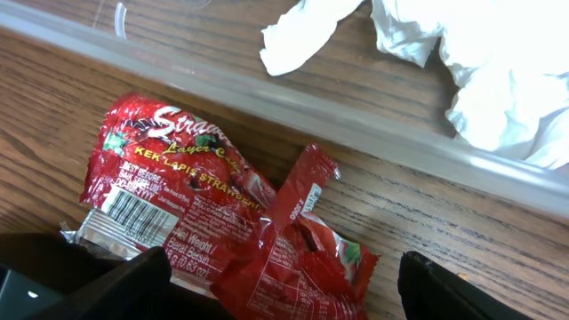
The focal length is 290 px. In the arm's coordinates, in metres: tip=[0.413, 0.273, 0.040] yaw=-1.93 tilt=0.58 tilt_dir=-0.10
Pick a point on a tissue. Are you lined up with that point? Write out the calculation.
Tissue: pixel (498, 62)
Where the gripper would land: (291, 249)
Error right in the picture ≈ 0.080 m
Error up in the picture ≈ 0.072 m
Picture right, in the arm's axes = (cos(yaw), sin(yaw)) = (cos(-1.93), sin(-1.93)) = (-0.352, -0.936)
Picture up, in the arm's axes = (-sin(yaw), cos(yaw)) = (0.936, -0.352)
Move = error right × picture right + error up × picture up = 0.080 × (-0.352, -0.936) + 0.072 × (0.936, -0.352) = (0.039, -0.100) m
Target = tip + move = (0.413, 0.273) + (0.039, -0.100) = (0.452, 0.173) m
Distance to move = √(0.039² + (-0.100)²) = 0.107 m
Lined up (within 0.02 m)? 0.107 ≥ 0.02, so no
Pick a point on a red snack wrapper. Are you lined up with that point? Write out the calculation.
Red snack wrapper: pixel (205, 213)
Where the gripper would land: (291, 249)
Error right in the picture ≈ -0.040 m
Error up in the picture ≈ 0.013 m
Picture right, in the arm's axes = (cos(yaw), sin(yaw)) = (cos(-1.93), sin(-1.93)) = (-0.352, -0.936)
Picture up, in the arm's axes = (-sin(yaw), cos(yaw)) = (0.936, -0.352)
Move = error right × picture right + error up × picture up = -0.040 × (-0.352, -0.936) + 0.013 × (0.936, -0.352) = (0.026, 0.033) m
Target = tip + move = (0.413, 0.273) + (0.026, 0.033) = (0.439, 0.306) m
Distance to move = √(0.026² + 0.033²) = 0.042 m
Lined up (within 0.02 m)? 0.042 ≥ 0.02, so no
